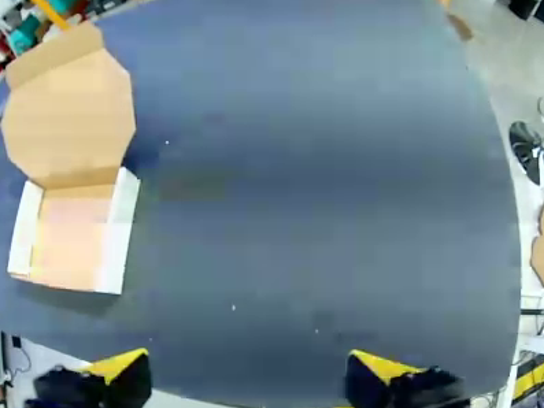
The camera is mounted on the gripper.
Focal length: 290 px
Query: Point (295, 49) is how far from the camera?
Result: 37.5 centimetres
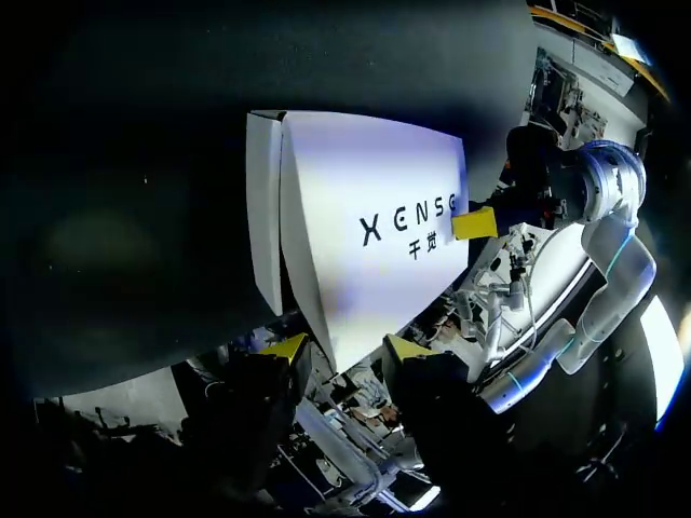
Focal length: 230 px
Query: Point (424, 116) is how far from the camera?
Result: 19.6 centimetres
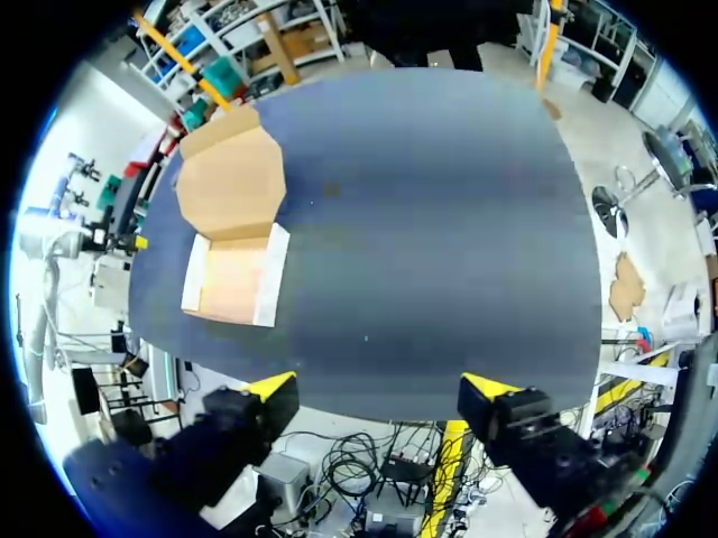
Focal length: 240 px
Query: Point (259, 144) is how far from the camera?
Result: 23.5 centimetres
